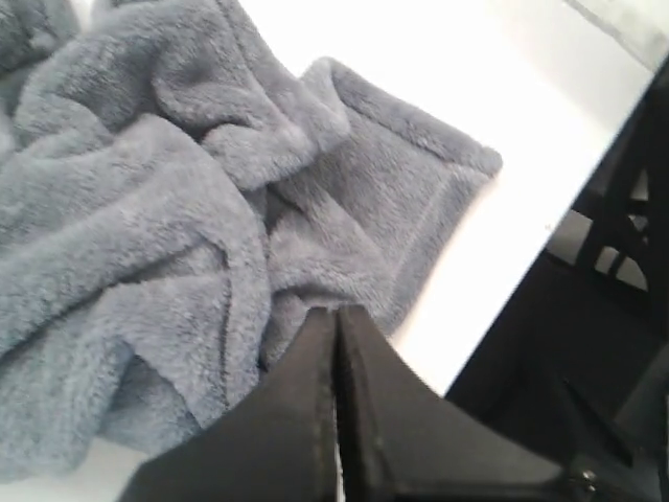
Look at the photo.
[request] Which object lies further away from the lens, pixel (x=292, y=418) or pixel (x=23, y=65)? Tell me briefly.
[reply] Of pixel (x=292, y=418) and pixel (x=23, y=65), the more remote from the camera is pixel (x=23, y=65).
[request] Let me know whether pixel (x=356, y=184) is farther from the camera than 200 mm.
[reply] yes
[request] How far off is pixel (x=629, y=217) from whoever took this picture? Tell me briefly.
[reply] Looking through the camera, pixel (x=629, y=217) is about 428 mm away.
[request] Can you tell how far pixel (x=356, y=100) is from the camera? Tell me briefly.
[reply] Pixel (x=356, y=100) is at a depth of 286 mm.
